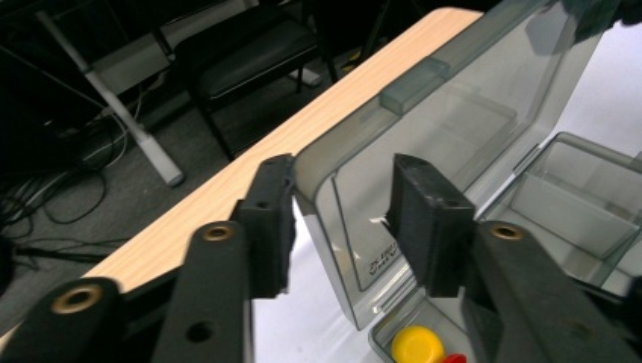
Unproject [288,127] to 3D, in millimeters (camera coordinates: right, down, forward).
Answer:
(-39, -64, 392)

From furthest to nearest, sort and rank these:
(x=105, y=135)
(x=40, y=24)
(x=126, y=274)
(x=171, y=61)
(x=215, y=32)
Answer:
(x=105, y=135) > (x=40, y=24) > (x=215, y=32) > (x=171, y=61) > (x=126, y=274)

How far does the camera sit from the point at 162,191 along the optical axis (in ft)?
4.27

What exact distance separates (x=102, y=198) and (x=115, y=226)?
0.606 ft

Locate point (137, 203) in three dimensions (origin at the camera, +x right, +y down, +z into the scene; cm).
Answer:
(-72.3, 8.6, 128.6)

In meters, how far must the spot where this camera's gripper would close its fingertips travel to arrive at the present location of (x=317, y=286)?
0.14

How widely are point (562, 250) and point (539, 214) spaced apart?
0.089 ft

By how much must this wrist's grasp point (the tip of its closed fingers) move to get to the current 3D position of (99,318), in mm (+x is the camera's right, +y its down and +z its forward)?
(-45, 15, -61)

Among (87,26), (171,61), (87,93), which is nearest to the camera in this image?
(171,61)

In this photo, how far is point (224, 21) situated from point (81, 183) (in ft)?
3.15

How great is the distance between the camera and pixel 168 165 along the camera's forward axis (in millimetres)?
1339

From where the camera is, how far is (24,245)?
1257 mm

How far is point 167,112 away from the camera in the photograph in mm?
1649

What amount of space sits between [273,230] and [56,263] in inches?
57.92

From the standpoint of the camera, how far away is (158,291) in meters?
0.07

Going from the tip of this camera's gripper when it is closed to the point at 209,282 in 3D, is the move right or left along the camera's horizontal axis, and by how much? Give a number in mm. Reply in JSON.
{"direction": "left", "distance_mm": 29}

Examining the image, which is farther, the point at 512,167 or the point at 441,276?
the point at 512,167

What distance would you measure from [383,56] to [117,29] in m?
1.36

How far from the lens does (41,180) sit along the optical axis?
4.833ft

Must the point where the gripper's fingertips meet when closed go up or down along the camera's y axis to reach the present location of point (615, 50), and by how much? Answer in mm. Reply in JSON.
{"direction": "up", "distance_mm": 140}

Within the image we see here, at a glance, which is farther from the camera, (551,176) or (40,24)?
(40,24)

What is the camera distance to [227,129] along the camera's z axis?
58.05 inches

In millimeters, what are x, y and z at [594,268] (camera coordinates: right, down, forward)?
(174, 56, 208)

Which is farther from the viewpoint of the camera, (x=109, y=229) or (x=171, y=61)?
(x=109, y=229)

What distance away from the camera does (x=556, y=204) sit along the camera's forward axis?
0.21 m

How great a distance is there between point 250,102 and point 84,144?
2.797 ft

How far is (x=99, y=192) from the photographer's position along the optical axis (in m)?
1.36
